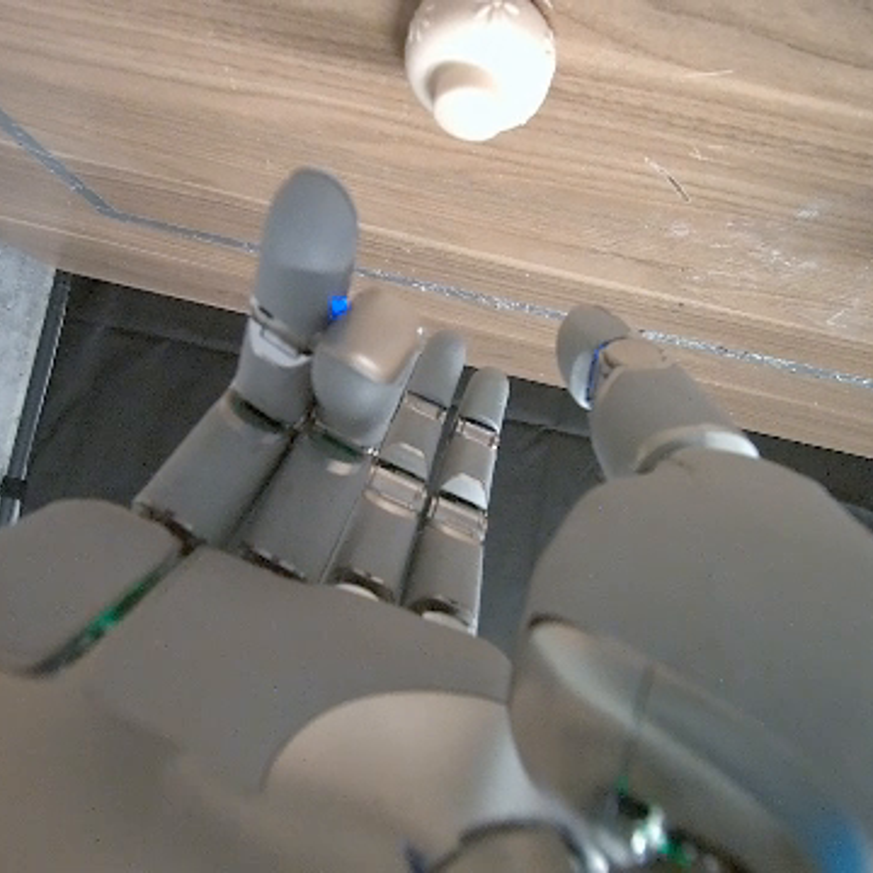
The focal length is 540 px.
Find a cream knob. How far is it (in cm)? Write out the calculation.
Pixel: (478, 40)
Opposite edges: (408, 70), (554, 70)
Size in pixels = 554 - 408 = 146 px
Actual size ≈ 4.7 cm
Depth = focal length * actual size / size in pixels = 540 * 4.7 / 146 = 17.4 cm
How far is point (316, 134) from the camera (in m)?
0.264
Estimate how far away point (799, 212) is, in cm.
23.7
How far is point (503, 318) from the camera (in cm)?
46.6
